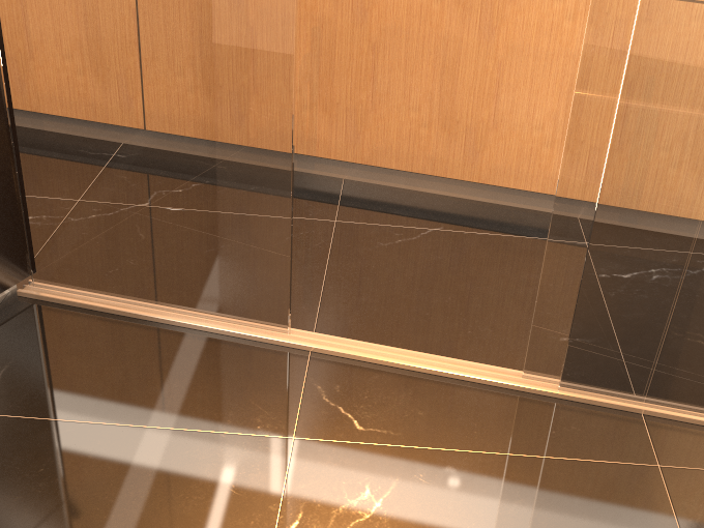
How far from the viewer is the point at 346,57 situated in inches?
146

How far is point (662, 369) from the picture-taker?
8.44ft

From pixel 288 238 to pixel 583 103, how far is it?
937 millimetres

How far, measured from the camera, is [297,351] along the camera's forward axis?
2.84 metres

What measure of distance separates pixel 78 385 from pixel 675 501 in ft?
5.47

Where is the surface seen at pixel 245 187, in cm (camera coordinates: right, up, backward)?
(-30, 22, -269)

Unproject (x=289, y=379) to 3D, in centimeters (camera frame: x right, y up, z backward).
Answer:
(-18, -34, -271)

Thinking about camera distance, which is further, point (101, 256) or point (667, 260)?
point (101, 256)

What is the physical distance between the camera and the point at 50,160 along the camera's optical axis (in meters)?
2.82

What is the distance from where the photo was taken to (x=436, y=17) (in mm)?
3535

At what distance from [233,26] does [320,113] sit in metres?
1.38

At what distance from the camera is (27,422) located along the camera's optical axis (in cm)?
249

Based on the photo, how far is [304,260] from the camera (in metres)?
3.35

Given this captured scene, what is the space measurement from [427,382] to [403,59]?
58.1 inches

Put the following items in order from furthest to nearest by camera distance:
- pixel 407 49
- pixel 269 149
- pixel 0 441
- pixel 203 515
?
pixel 407 49
pixel 269 149
pixel 0 441
pixel 203 515

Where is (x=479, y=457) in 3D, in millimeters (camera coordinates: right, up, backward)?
(345, -521, -2442)

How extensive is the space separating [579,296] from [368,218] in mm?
1307

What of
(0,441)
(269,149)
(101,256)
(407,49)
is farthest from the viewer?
(407,49)

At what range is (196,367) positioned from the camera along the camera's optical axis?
2742 mm

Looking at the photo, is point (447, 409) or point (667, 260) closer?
point (667, 260)

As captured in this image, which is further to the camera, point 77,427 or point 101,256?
point 101,256

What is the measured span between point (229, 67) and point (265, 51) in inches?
4.6

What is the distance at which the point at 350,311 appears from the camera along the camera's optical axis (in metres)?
3.06
